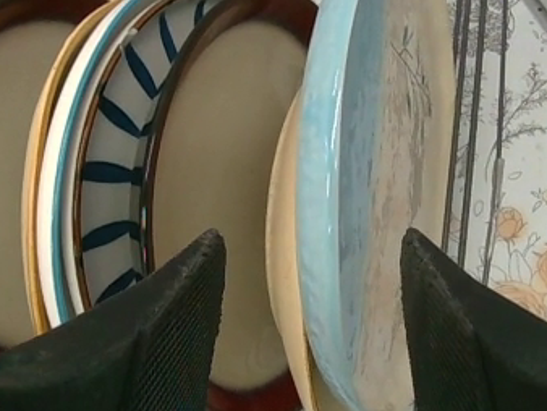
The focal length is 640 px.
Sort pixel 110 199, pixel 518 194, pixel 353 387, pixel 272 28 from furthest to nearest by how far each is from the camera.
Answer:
pixel 518 194, pixel 272 28, pixel 110 199, pixel 353 387

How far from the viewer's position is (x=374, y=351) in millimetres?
224

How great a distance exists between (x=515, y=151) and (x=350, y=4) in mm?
239

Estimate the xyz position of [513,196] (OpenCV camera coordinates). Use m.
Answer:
(0.147, -0.005, 0.381)

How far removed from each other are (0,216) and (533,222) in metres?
0.29

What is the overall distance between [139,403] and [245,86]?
0.679 ft

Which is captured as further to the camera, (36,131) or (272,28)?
(272,28)

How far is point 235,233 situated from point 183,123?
0.05 m

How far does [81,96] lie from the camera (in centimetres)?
23.0

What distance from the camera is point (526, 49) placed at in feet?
1.32

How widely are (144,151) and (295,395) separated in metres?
0.14

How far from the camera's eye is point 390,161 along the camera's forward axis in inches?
8.78

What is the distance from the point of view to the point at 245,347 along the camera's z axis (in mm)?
273

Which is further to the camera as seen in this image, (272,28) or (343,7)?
(272,28)

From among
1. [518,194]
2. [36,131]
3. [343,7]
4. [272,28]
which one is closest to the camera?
[343,7]

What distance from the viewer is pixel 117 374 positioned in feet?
0.25

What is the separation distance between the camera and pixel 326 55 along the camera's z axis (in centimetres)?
18.3

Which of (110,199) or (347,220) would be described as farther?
(110,199)

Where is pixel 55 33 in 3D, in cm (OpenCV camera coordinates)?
(-10.7, -8.5, 31.5)

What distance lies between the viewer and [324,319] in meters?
0.20

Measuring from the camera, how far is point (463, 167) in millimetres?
391

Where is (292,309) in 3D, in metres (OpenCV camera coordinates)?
(0.007, 0.035, 0.216)

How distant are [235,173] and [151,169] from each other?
5.5 centimetres
